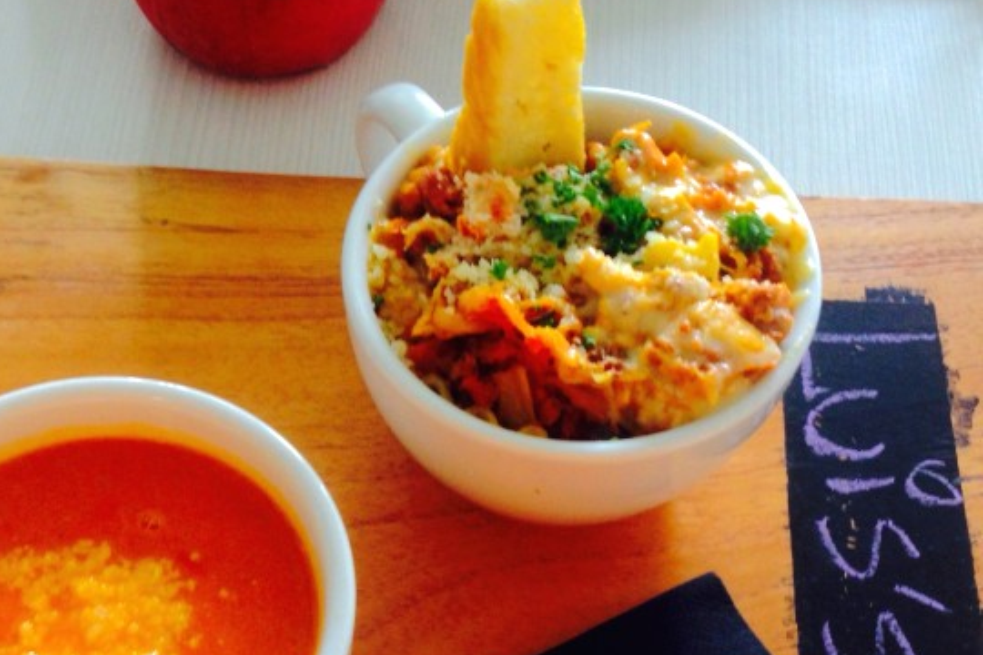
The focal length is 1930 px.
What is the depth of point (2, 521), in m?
0.414
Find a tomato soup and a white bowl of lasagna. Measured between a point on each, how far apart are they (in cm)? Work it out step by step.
Tomato soup: at (91, 634), depth ≈ 39.6 cm
White bowl of lasagna: at (576, 302), depth ≈ 44.2 cm
Offset across the image ≈ 12.7 cm
Depth offset = 44.2 − 39.6 = 4.6 cm
Total distance = √(offset across the image² + depth offset²) = √(12.7² + 4.6²) = 13.5 cm
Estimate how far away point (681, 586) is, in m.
0.461
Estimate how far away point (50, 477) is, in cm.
41.9
